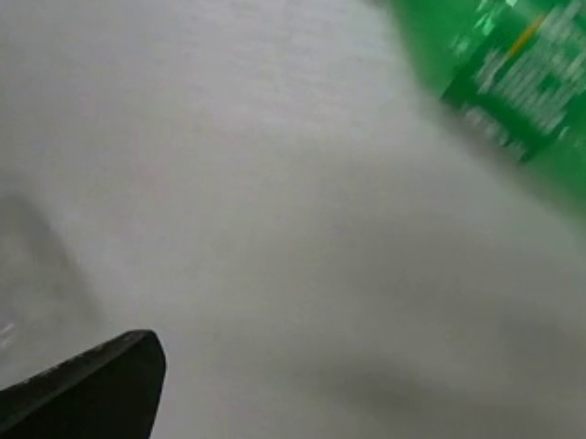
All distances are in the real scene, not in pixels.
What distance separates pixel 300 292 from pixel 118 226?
70 mm

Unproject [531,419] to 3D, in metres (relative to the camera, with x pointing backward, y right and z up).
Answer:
(-0.254, 0.087, -0.073)

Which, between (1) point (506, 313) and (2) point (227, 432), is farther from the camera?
(2) point (227, 432)

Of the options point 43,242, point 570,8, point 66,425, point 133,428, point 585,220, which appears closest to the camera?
point 66,425

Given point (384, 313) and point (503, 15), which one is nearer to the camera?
point (503, 15)

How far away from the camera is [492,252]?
0.819ft

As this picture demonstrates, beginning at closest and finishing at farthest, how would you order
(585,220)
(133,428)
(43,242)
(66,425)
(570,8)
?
1. (66,425)
2. (133,428)
3. (570,8)
4. (585,220)
5. (43,242)

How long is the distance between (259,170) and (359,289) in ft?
0.180

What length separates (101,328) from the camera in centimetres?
28.1

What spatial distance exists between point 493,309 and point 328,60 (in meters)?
0.104

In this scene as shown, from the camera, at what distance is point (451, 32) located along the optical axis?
0.208m

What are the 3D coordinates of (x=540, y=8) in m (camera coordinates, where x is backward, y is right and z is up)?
(-0.197, 0.068, 0.058)

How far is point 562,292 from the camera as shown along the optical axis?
9.70 inches

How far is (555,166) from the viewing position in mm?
212

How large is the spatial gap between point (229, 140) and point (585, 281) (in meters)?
0.134

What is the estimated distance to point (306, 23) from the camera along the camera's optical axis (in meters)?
0.253

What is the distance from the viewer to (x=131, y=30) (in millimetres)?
265

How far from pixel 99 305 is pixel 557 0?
190mm

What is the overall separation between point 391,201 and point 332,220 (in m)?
0.022

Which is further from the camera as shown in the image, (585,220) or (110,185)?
(110,185)

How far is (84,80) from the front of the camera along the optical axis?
0.889ft

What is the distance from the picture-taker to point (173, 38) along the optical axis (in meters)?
0.263

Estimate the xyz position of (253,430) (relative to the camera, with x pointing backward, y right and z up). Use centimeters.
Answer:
(-27.5, -1.4, -8.0)
